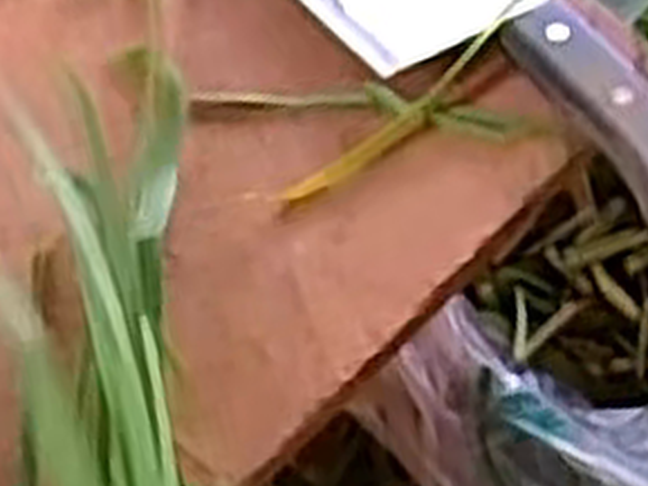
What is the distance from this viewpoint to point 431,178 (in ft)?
1.702

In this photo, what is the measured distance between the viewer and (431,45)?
53.5 centimetres

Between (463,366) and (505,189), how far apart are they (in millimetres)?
119

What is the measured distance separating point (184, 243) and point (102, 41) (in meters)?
0.090

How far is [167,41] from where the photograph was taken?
554mm

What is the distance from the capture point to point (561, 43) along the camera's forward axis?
20.51 inches

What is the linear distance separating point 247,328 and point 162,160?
0.220ft

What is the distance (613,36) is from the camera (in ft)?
1.787

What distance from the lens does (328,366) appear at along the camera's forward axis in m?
0.485

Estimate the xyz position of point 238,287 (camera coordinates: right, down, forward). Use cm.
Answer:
(-2.5, 1.3, 49.7)

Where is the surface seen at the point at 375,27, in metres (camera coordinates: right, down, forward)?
(0.017, -0.071, 0.542)

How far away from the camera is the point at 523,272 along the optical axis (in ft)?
2.278

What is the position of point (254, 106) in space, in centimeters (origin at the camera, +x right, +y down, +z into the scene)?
(-2.2, -4.4, 53.7)

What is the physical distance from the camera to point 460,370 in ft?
2.019

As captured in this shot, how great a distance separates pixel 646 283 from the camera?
26.29 inches

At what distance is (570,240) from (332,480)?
0.727ft

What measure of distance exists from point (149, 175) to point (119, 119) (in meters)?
0.022
